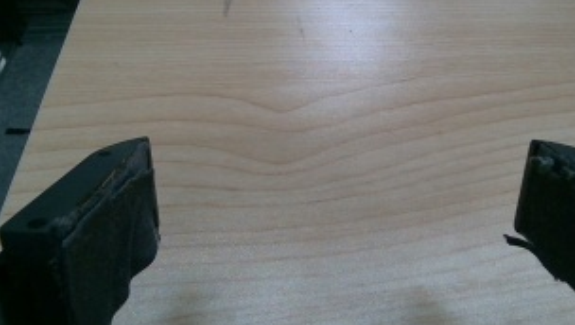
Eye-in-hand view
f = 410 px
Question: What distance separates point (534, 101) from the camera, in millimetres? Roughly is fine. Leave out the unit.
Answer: 166

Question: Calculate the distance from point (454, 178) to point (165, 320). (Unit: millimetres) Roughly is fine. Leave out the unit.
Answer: 102

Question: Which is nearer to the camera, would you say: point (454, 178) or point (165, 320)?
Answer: point (165, 320)

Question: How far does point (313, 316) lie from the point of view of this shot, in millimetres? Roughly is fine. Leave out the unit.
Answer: 112

